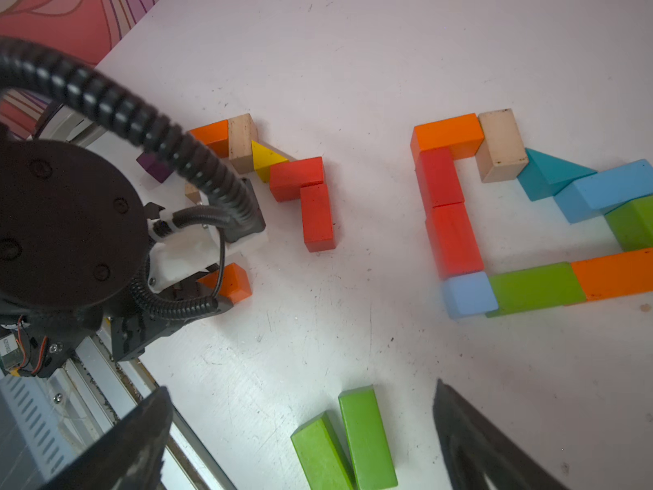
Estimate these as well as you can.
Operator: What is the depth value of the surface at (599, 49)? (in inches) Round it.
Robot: Seen from the camera, the surface at (599, 49) lies at a depth of 13in.
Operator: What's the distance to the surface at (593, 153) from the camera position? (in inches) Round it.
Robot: The surface at (593, 153) sits 12in from the camera.
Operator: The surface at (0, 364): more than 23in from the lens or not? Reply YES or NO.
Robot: NO
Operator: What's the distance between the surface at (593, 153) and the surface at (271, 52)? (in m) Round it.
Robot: Going straight from the surface at (593, 153) to the surface at (271, 52) covers 0.42m.
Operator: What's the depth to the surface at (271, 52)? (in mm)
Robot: In this image, the depth of the surface at (271, 52) is roughly 411mm.
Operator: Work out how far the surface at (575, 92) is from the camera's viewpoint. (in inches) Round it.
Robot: The surface at (575, 92) lies at roughly 13in from the camera.
